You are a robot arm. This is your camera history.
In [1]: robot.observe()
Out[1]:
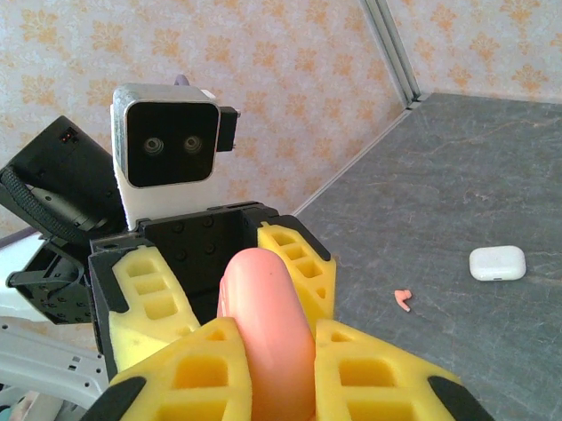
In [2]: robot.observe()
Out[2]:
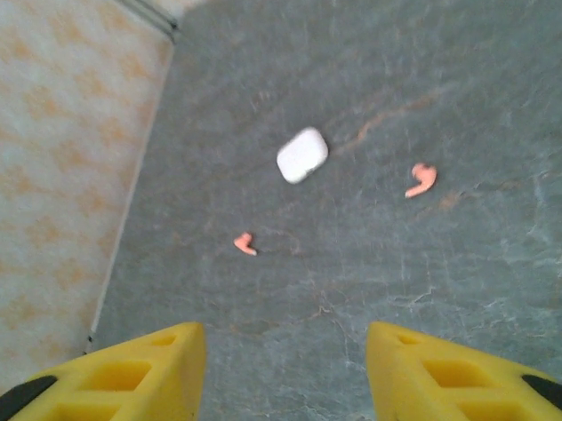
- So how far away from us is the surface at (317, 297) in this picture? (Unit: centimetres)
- 34.3 cm
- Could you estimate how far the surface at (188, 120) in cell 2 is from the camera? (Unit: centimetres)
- 57.2 cm
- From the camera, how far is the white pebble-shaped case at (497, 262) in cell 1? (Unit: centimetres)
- 41.7 cm
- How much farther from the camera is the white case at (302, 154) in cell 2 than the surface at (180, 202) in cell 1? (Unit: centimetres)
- 19.1 cm
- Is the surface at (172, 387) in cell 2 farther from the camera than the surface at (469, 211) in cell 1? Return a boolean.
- False
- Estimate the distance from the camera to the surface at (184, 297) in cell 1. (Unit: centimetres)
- 12.6 cm
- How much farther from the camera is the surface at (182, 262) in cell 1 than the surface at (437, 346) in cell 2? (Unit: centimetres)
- 10.5 cm
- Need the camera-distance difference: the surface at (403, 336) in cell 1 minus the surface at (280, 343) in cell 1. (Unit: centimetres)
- 36.1 cm
